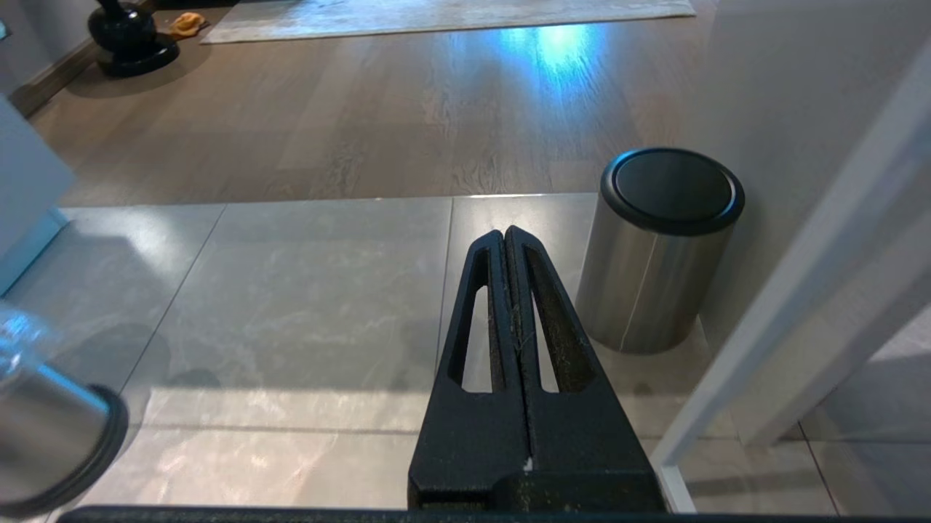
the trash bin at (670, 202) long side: 35.6 cm
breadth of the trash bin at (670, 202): 19.5 cm
